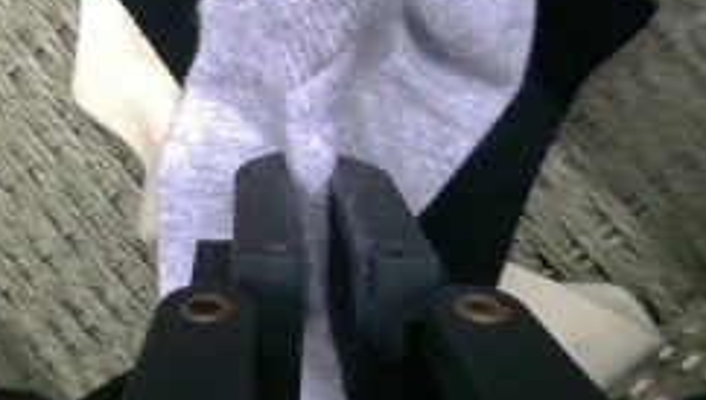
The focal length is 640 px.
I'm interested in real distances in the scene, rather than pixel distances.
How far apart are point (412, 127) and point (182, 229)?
56 millimetres

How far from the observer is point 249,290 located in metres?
0.079

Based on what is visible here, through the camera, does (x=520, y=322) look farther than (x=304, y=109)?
No

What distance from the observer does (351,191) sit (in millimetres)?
96

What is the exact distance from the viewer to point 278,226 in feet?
0.281

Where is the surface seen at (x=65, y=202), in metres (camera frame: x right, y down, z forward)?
(-0.090, 0.001, 0.188)

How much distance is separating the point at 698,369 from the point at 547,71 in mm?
84

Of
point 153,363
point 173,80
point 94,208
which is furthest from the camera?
point 94,208

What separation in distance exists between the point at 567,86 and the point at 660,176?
0.041 metres

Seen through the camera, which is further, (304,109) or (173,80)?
(173,80)

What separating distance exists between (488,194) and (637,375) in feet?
0.209

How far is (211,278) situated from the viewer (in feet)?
0.282

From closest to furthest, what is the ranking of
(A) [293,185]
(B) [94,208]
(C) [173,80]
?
(A) [293,185], (C) [173,80], (B) [94,208]

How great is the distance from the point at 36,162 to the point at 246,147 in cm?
10.0

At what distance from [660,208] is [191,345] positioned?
0.566 ft

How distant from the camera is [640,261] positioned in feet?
0.662

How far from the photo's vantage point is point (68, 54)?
7.29 inches

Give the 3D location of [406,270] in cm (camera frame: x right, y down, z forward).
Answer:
(0.6, 0.8, 7.9)

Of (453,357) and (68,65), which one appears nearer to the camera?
(453,357)

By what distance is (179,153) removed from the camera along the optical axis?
126 mm

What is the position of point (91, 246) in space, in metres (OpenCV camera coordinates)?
(-0.082, 0.015, 0.189)

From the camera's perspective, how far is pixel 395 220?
0.089 metres

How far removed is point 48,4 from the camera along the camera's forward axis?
0.185 m
